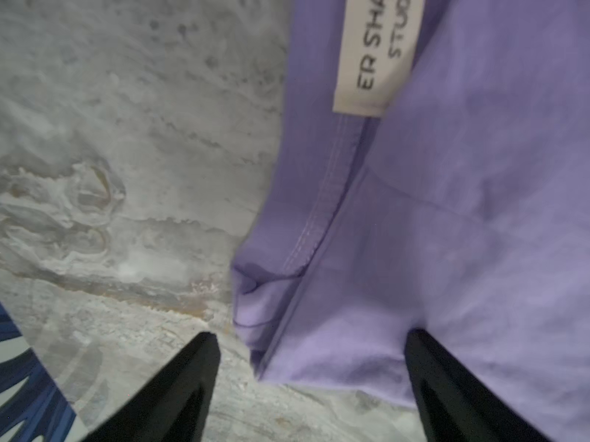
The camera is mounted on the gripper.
Relative to where the gripper currently aims, the cream sewn-in tag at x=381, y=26 lies 1 inch to the right and 4 inches up.
Taken left-right from the claw, the lavender shirt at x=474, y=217 is located 2 inches to the right.
Viewed through the wrist-mounted camera, the lavender shirt is displaced vertically from the gripper's boresight by 2 inches up.
